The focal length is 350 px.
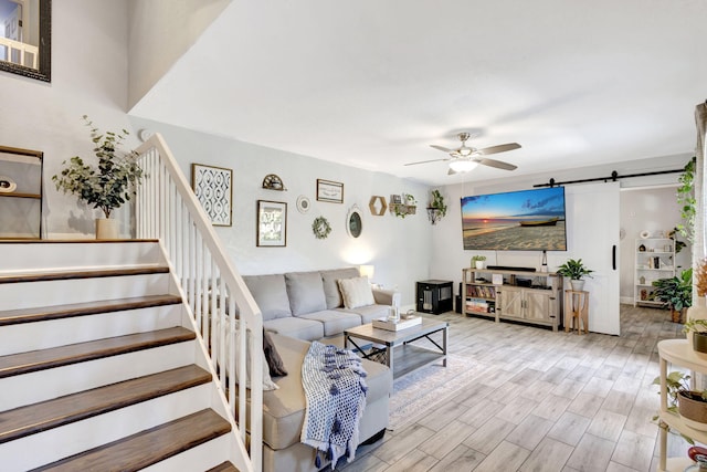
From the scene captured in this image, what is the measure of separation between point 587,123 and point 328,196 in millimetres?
3251

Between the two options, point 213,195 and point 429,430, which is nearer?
point 429,430

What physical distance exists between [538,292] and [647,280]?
370cm

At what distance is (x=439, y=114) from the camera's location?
3184mm

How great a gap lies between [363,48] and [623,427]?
10.9 ft

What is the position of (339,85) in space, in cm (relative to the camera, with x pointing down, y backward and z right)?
(-114, -263, -11)

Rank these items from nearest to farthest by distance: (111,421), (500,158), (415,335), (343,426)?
1. (111,421)
2. (343,426)
3. (415,335)
4. (500,158)

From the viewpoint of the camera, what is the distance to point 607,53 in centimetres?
213

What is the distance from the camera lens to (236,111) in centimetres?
318

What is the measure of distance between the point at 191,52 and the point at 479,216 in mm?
5517

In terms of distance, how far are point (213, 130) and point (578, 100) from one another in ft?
11.4

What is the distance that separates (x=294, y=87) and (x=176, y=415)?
2306 millimetres

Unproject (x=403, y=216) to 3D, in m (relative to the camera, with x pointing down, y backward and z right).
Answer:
(-0.37, -6.40, 0.93)

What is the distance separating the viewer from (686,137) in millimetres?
3930

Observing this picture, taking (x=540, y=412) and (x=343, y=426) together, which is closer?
(x=343, y=426)

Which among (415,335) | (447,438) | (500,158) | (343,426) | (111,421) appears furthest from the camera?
(500,158)

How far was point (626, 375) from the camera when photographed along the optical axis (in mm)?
3648

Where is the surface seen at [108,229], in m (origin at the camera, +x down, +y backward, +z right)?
(-0.05, -2.76, -1.95)

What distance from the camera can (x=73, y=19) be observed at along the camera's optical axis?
305 centimetres

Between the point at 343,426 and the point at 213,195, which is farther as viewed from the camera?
the point at 213,195

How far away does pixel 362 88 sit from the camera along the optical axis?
2682 millimetres

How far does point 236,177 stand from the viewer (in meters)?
4.12

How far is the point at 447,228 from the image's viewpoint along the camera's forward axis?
279 inches
